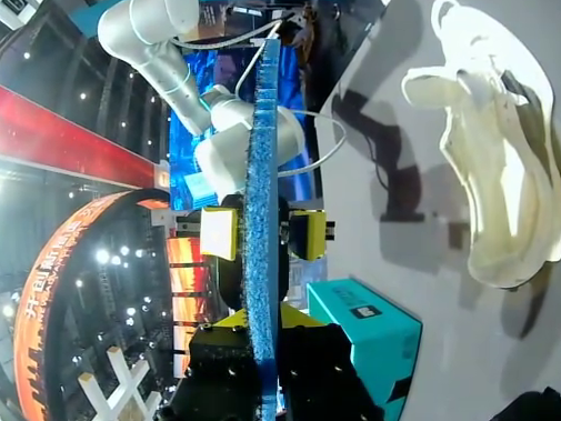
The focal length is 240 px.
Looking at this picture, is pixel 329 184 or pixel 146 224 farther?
pixel 146 224

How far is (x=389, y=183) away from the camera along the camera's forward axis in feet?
1.47

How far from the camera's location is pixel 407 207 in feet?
1.28

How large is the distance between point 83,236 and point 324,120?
4.90 meters

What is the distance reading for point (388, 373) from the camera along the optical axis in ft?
1.05

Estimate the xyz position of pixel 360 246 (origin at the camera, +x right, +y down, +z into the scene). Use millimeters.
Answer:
(220, 97, 618)

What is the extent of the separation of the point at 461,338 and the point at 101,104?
6258 mm

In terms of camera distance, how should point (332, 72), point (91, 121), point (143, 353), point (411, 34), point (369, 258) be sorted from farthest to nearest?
point (143, 353) → point (91, 121) → point (332, 72) → point (369, 258) → point (411, 34)

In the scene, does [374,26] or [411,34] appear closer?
[411,34]

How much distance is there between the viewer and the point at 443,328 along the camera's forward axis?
0.27 meters

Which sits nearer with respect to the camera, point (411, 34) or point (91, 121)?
point (411, 34)

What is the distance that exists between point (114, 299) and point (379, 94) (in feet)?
19.99

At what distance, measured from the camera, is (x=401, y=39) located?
0.986 feet

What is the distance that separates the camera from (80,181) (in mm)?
3506

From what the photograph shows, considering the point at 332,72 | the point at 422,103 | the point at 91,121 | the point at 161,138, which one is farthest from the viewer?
the point at 161,138

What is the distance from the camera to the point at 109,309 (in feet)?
13.20

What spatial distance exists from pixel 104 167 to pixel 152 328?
4.48 metres

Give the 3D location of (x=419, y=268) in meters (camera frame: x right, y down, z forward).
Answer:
(0.246, 0.101, 0.356)

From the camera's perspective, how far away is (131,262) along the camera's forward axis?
4.96 metres

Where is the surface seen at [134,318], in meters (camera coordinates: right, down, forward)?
(-3.784, 2.772, 4.785)

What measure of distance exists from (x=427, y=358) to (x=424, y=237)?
22.3cm

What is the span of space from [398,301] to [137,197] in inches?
227.76

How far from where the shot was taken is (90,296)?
139.62 inches
